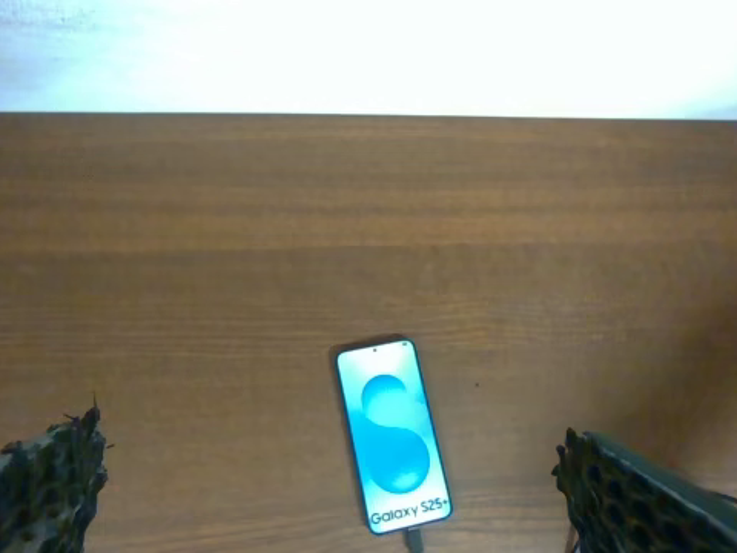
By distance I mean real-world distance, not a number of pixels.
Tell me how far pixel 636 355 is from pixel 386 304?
25.8cm

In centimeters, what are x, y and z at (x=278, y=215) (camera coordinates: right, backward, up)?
(-9.0, -49.4, 6.0)

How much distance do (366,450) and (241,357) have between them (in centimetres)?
14.0

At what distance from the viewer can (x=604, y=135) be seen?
0.579 metres

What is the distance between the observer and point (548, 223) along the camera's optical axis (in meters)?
0.537

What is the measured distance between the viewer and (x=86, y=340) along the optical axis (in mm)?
434

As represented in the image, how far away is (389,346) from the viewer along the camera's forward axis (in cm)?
46.6

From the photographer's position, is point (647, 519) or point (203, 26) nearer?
point (647, 519)

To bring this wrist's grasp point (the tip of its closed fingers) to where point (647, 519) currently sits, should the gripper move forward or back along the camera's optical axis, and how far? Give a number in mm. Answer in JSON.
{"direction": "back", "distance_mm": 23}

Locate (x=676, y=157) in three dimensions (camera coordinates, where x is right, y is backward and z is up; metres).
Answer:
(0.352, -0.586, 0.136)

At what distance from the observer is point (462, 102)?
21.01 inches

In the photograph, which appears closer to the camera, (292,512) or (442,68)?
(292,512)

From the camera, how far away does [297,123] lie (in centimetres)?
52.4

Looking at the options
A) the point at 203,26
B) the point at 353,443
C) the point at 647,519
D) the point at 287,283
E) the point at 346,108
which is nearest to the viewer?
the point at 647,519

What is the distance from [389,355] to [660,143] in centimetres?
40.9

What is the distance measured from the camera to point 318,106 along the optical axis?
0.520 m

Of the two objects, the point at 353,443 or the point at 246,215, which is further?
the point at 246,215

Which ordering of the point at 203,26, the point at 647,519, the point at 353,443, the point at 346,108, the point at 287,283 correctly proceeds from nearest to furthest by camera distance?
the point at 647,519 < the point at 203,26 < the point at 353,443 < the point at 287,283 < the point at 346,108

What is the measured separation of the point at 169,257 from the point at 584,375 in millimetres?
418

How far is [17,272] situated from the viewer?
1.444ft

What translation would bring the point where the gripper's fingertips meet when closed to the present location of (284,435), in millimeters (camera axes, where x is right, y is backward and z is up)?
(-69, -344, -107)

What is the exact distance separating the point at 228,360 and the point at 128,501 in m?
0.142

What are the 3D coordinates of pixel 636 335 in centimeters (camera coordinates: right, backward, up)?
(27.1, -51.8, -6.0)

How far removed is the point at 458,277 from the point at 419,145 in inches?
5.90

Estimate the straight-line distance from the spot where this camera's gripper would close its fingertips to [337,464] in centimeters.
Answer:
37.0

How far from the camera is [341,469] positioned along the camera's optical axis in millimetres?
439

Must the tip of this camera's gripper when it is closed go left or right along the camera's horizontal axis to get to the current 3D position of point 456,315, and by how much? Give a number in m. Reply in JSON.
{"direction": "right", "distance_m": 0.092}
